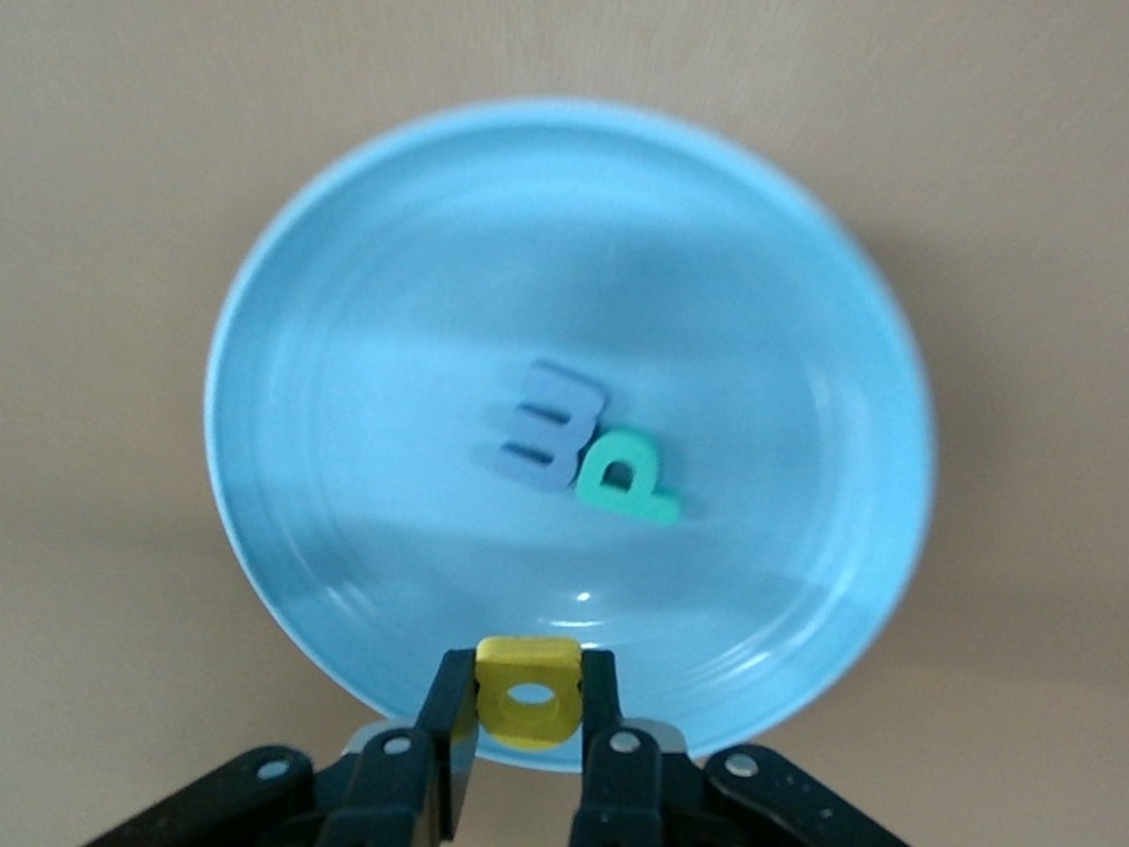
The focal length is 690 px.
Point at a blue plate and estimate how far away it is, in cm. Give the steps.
Position in the image: (613, 246)
Edge pixels: (209, 372), (932, 466)
Apparent span = sqrt((932 - 209)^2 + (466 - 372)^2) = 729 px
Physical span ≈ 18.9 cm
Distance = focal length * physical span / apparent span = 690 * 18.9 / 729 = 17.9 cm
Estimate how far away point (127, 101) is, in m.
0.184
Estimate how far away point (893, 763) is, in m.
0.239
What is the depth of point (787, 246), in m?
0.164
